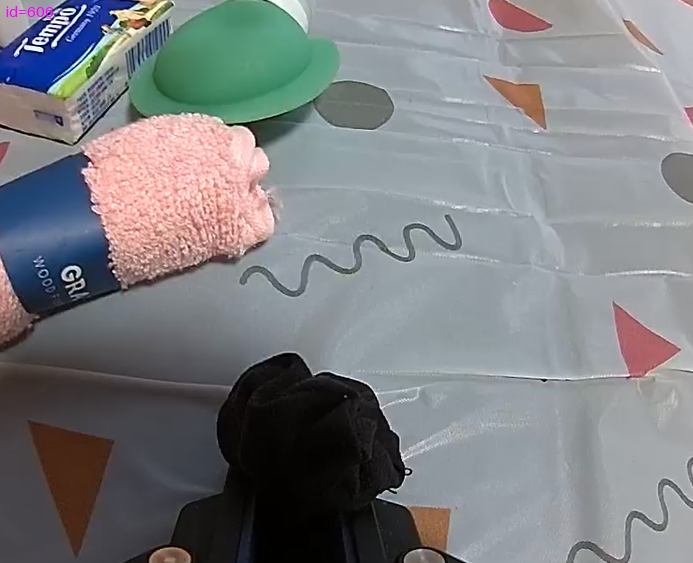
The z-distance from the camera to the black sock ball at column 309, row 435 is 9 cm.
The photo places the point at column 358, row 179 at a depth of 18 cm.
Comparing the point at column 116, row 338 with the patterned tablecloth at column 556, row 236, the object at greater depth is the patterned tablecloth at column 556, row 236.
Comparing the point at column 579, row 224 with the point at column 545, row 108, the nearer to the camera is the point at column 579, row 224.
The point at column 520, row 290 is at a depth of 16 cm.
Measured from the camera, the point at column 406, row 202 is 17 cm away.
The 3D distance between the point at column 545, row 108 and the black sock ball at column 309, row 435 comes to 18 cm.
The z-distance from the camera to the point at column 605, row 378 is 14 cm.
